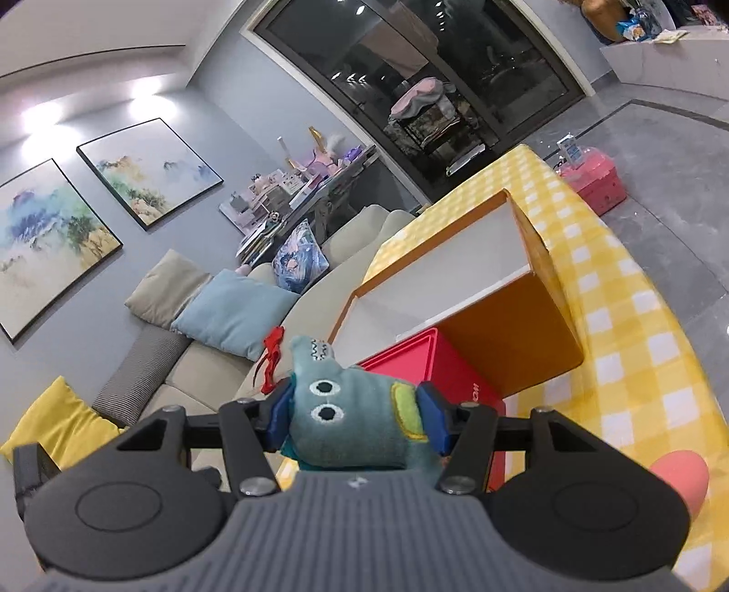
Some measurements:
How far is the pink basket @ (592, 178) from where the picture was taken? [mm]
Roughly 891 millimeters.
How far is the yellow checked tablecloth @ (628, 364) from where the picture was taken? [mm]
Roughly 218 millimeters.
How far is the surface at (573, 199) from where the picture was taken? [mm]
Roughly 449 millimeters.
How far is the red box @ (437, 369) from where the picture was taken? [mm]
Roughly 244 millimeters.
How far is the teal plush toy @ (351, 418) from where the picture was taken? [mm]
Roughly 123 millimeters.
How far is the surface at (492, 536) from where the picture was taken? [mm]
Roughly 44 millimeters.
